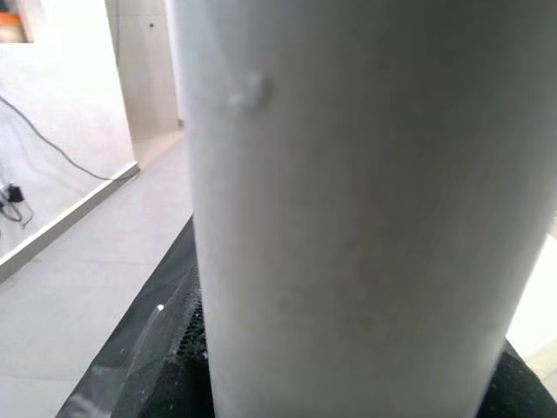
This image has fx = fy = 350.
1. When you look at this picture and think about how far things are from the camera, which would you say is nearer, the surface at column 195, row 345 or the surface at column 109, row 354?
the surface at column 195, row 345
2. Please tell me the depth of the surface at column 301, row 159 as seen from the camera. Answer in cm. A rough figure will do.
around 4 cm
3. How far is the surface at column 491, row 294 from where the picture was taken (cm)? A rough figure will do.
around 5 cm
4. Does the gap between the lens and the surface at column 279, row 91 exceed 2 cm? Reply YES or NO.
YES
5. depth from camera for the surface at column 216, row 52
Answer in cm. A rough figure will do.
around 4 cm
6. How far off is the surface at column 278, row 18 from whoever took this picture (cm)? A rough figure will do.
around 4 cm
